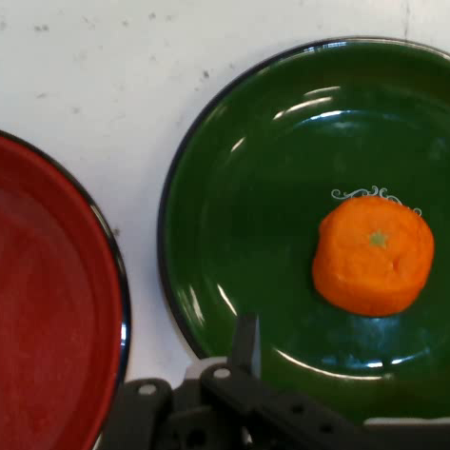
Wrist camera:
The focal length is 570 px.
Work out how far the round glossy green plate near 333,121 is from the orange near 371,265.
Roughly 11.2 centimeters.
Before I pick it up, is the orange wider than 3.1 centimeters? True or false?
True
